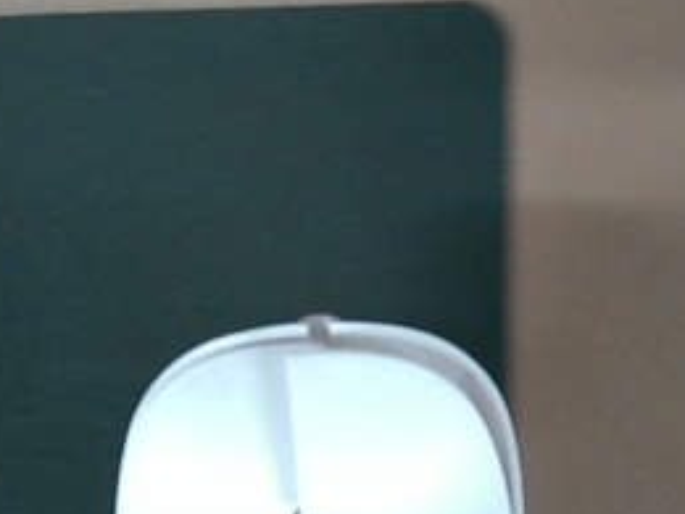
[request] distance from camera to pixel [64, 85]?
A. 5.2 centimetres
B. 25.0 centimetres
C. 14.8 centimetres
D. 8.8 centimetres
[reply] B
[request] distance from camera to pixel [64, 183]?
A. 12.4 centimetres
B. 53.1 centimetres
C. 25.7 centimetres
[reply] C
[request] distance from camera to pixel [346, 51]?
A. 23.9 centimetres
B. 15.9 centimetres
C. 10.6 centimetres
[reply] A
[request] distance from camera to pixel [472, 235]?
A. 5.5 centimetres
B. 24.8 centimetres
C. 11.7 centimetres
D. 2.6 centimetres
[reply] B
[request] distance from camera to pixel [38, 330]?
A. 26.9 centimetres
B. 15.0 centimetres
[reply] A
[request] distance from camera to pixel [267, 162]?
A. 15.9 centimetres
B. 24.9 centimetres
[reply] B
